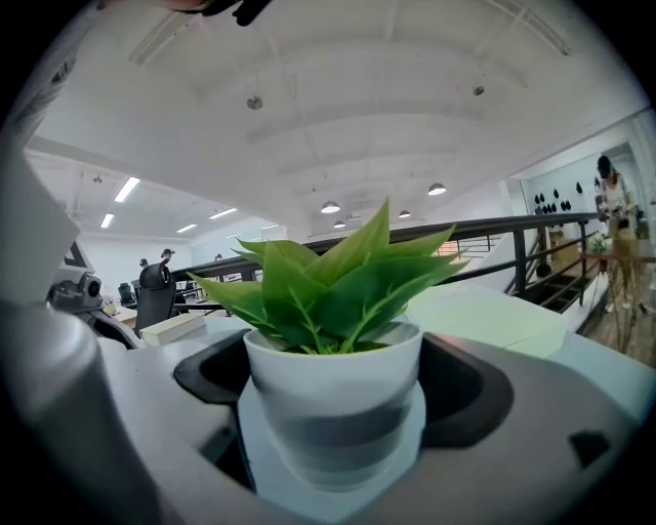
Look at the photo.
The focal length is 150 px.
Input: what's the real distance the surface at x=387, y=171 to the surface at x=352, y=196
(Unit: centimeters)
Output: 166.2 cm.
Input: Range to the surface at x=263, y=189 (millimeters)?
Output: 3546 mm.
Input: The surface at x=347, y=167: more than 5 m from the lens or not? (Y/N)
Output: N.
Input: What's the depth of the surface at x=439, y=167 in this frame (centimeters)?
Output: 397.0 cm.
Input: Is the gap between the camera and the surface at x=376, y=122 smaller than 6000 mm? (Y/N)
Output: Y.
